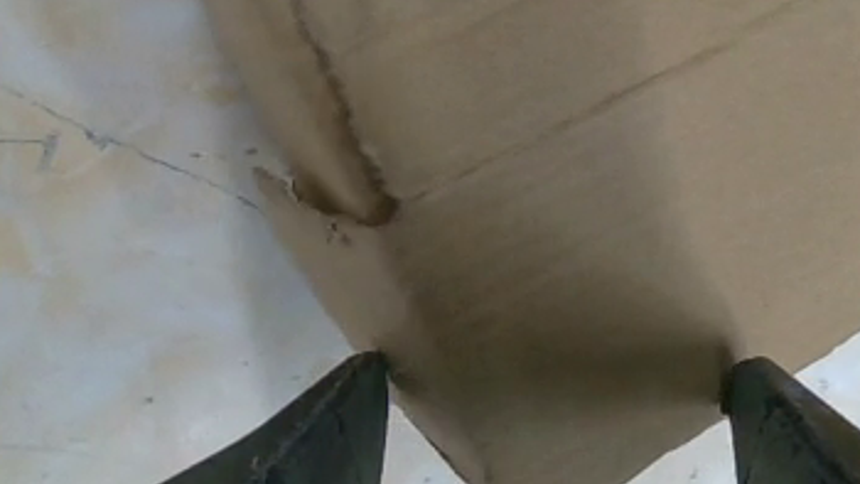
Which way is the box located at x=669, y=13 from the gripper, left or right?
right
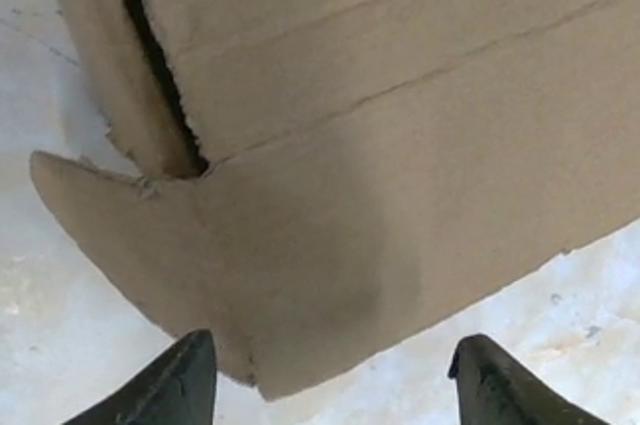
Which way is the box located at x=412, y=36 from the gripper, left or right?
right
